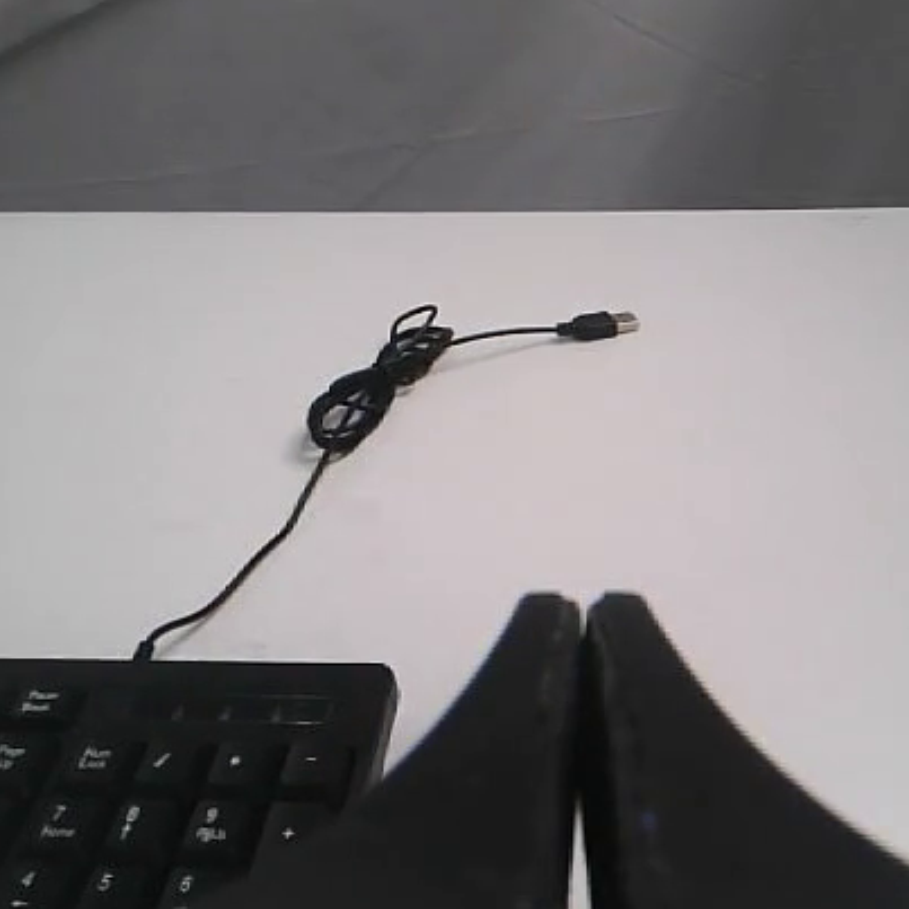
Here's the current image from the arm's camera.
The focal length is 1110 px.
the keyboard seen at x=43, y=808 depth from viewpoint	10.8 inches
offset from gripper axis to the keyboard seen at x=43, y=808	5.0 inches left, 4.4 inches down
